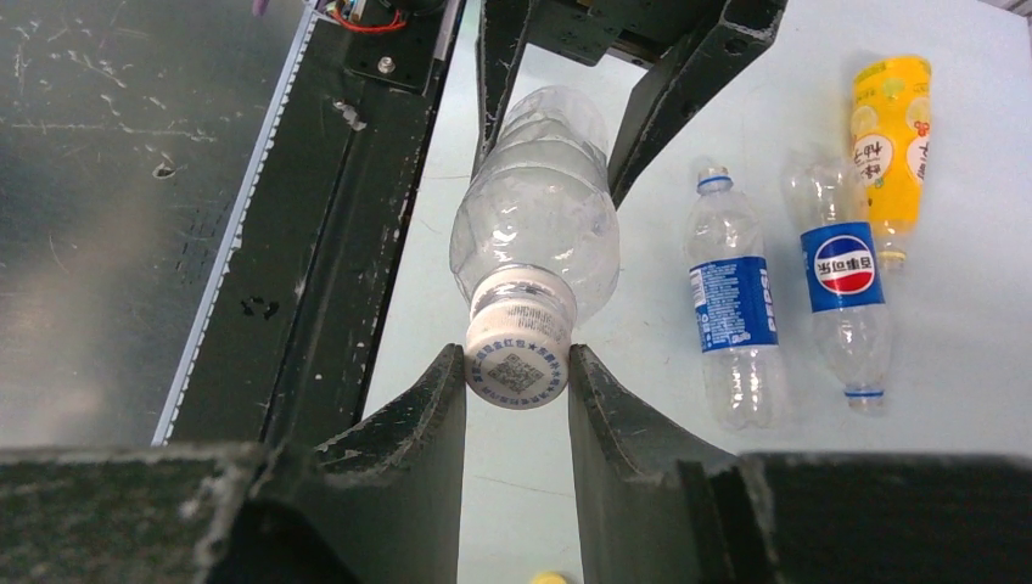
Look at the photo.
### Answer true or false: the yellow-orange bottle at (890, 122) would be the shorter one if set beside the white cap at (517, 333). Answer in JSON.
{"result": "false"}

### Would a camera move just long enough to touch the Pepsi bottle at (822, 185) be too short to touch the white cap at (517, 333)? Answer in JSON.
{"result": "no"}

### To centre the Pepsi bottle at (822, 185) by trimming the frame, which side should I trim, right or left? Answer in JSON.
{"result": "left"}

### If a text caption were centered exactly between the Pepsi bottle at (822, 185) and the white cap at (517, 333), on which side of the caption would the Pepsi bottle at (822, 185) be: right or left? Answer in JSON.
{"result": "right"}

### Suppose a caption reads 'the white cap at (517, 333) appears on the right side of the yellow-orange bottle at (890, 122)'. Is the caption in error? Answer in JSON.
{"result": "yes"}

